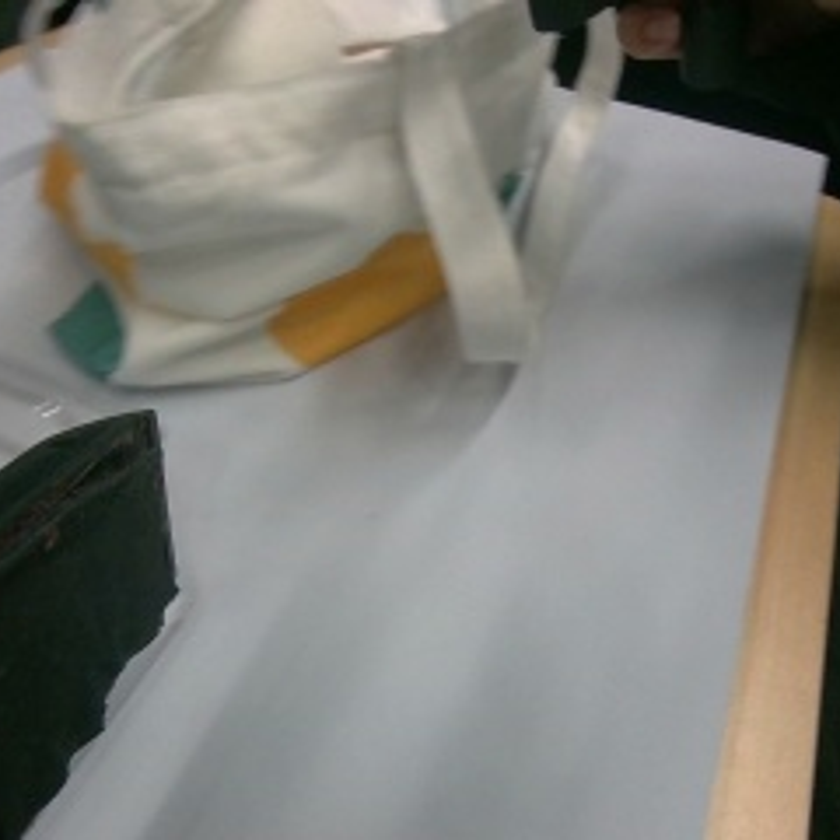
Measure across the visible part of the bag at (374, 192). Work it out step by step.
Real size ≈ 25.6 cm
Edges: (43, 192), (568, 192)
Size in pixels = 568 - 43 = 525 px
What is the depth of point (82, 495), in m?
0.071
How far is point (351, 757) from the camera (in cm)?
21.6
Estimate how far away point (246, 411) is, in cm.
30.1
